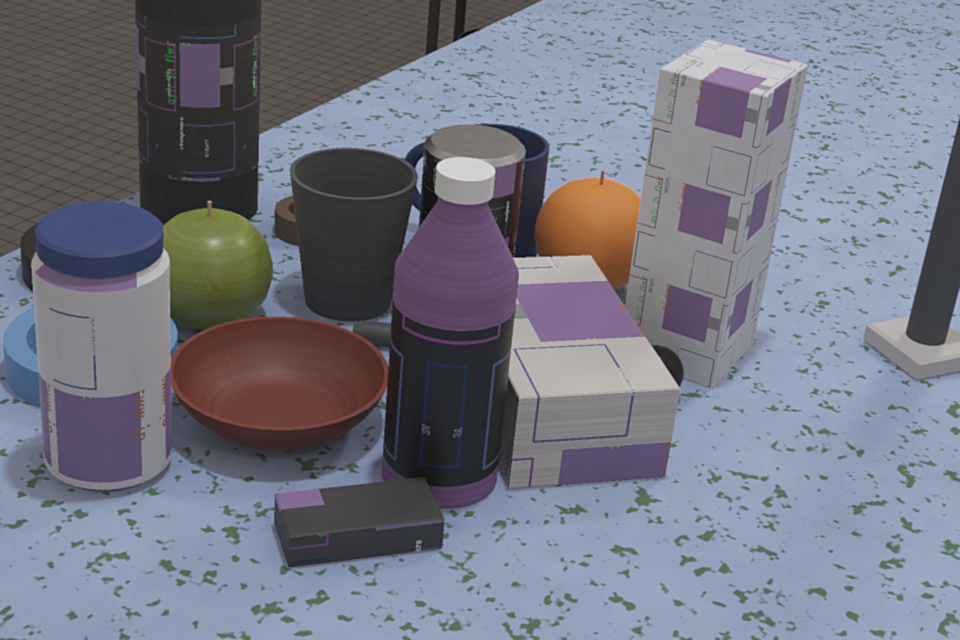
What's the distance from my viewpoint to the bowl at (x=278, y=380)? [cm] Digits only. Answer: 93.7
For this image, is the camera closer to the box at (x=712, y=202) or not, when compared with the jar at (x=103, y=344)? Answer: nope
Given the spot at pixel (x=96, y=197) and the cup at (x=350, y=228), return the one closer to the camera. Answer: cup at (x=350, y=228)
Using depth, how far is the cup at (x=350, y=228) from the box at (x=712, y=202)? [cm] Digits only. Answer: 22.9
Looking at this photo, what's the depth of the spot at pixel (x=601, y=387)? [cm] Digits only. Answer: 85.2
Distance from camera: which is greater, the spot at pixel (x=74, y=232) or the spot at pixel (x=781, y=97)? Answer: spot at pixel (x=781, y=97)
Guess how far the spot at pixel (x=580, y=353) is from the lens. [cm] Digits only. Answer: 88.4
